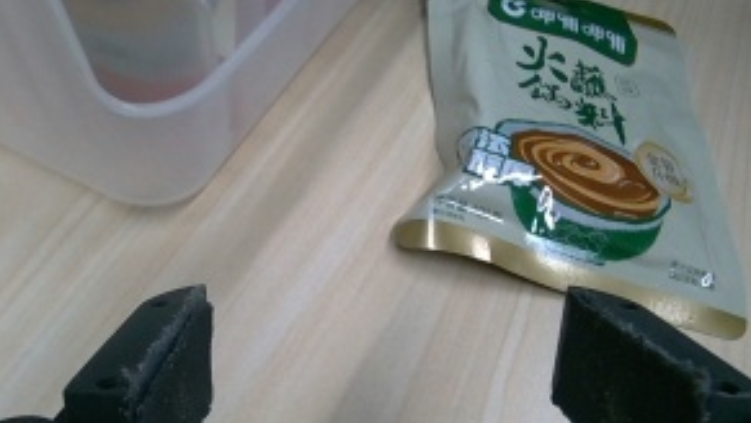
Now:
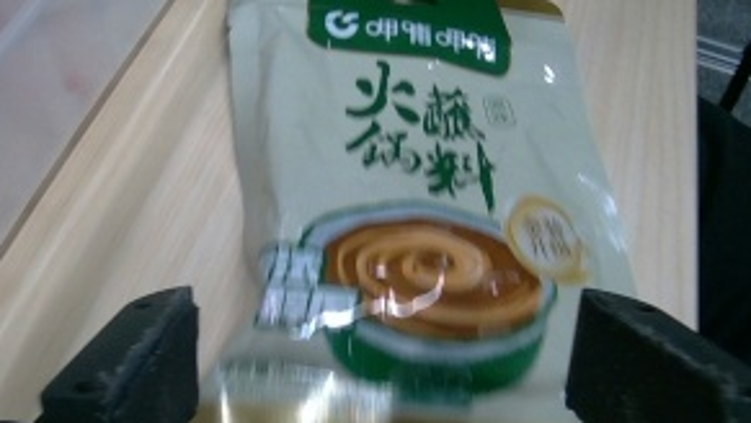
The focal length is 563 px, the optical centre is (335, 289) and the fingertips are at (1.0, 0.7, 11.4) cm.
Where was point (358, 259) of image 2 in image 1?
[533, 148]
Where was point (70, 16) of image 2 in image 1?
out of view
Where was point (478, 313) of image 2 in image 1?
[615, 202]
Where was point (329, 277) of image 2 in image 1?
[514, 153]
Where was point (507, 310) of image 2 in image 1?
[635, 206]
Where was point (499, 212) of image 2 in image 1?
[629, 146]
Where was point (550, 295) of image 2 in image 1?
[666, 204]
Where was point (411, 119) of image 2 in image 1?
[562, 79]
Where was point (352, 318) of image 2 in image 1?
[529, 181]
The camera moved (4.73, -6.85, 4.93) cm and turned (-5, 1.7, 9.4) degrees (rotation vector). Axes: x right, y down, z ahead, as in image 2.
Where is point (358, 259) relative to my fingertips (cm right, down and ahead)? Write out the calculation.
In image 1: (533, 148)
Lens distortion: small
Corrected for the turn = (533, 148) rotated by (5, -1.7, -9.4) degrees = (490, 66)
Shift in y = 66 - 259 = -193 px
Pixels from centre = 66 - 289 = -223 px
Depth = (focal length * move down - pixels from centre * move ahead) / shift = (563 * (-6.85) - (-223) * 4.93) / (-193) = (-3856.55 - (-1099.39)) / (-193) = -2757.16 / (-193) = 14.3 cm
Right of the camera = (x - centre x) * depth / focal length = (358 - 335) * 14.3 / 563 = 0.6 cm
Down from the camera = (y - centre y) * depth / focal length = (259 - 289) * 14.3 / 563 = -0.8 cm
From the fingertips = (right, down, depth) - fingertips = (0.6, -0.8, 14.3) - (1.0, 0.7, 11.4) = (-0.4, -1.5, 2.9) cm
Would closing now pinch that exact spot? no
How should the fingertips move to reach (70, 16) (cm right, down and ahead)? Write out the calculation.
In image 1: out of view, so can't triangulate
Estimated depth ≈ 14.2 cm
Right of the camera ≈ -6.8 cm
Down from the camera ≈ -7.0 cm
From the fingertips = (right, down, depth) - fingertips = (-6.8, -7.0, 14.2) - (1.0, 0.7, 11.4) = (-7.8, -7.7, 2.8) cm
Would closing now pinch that exact spot? no
